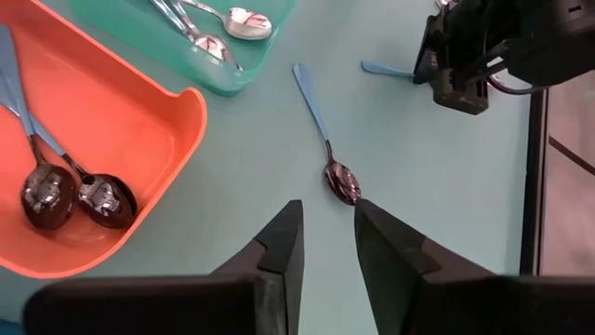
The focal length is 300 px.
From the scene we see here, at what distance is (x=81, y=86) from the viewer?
24.8cm

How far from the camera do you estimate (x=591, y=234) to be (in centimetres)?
194.7

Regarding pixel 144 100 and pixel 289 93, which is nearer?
pixel 144 100

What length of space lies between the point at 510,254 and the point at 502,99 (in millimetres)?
244

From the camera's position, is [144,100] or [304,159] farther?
[304,159]

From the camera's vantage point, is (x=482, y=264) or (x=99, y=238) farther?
(x=482, y=264)

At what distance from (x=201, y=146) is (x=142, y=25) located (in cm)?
11.7

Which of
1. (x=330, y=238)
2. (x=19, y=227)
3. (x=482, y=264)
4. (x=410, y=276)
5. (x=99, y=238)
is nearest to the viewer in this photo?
(x=410, y=276)

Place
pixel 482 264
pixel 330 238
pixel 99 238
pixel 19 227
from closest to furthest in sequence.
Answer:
pixel 19 227 < pixel 99 238 < pixel 330 238 < pixel 482 264

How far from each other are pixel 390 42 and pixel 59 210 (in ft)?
1.351

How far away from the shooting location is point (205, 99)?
29.5cm

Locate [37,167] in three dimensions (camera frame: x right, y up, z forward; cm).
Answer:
(-18.3, 0.0, 21.3)

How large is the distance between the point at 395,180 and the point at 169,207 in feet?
0.819

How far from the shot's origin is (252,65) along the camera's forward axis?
0.324 meters

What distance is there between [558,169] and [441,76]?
2.295m

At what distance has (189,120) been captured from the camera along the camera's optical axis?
0.765 feet

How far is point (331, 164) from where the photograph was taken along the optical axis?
324 millimetres

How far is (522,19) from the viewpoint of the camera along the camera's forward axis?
25.5 centimetres

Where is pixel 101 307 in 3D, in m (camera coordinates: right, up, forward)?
(-0.023, -0.017, 0.036)

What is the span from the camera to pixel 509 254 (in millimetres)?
403

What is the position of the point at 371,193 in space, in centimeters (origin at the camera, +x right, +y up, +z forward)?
(8.6, -2.9, 34.3)

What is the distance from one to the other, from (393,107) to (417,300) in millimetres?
357

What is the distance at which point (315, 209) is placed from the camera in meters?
0.312
